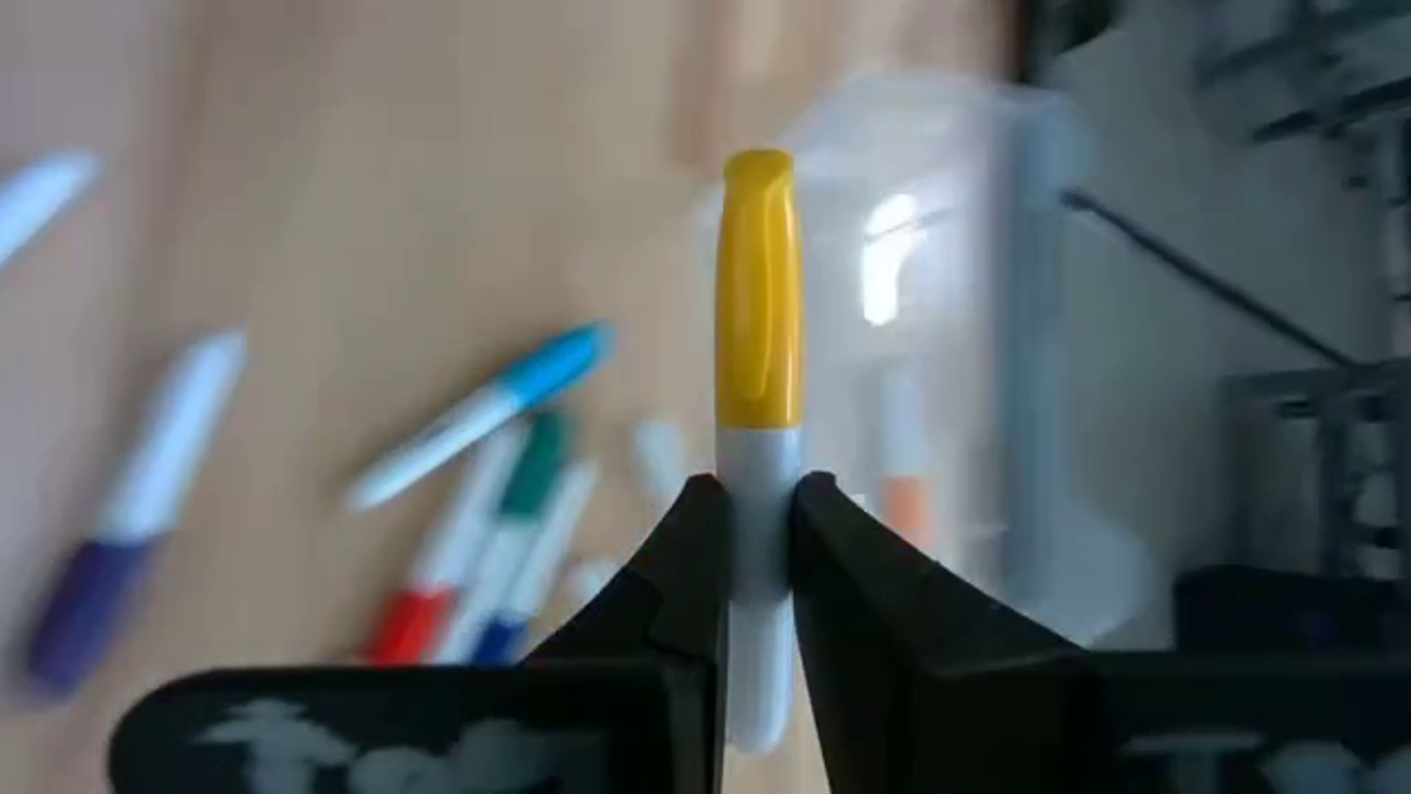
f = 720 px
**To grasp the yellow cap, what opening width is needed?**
1.2 centimeters

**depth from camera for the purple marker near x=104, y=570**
15.7 centimeters

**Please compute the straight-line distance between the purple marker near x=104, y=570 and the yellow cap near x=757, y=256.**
16.2 centimeters

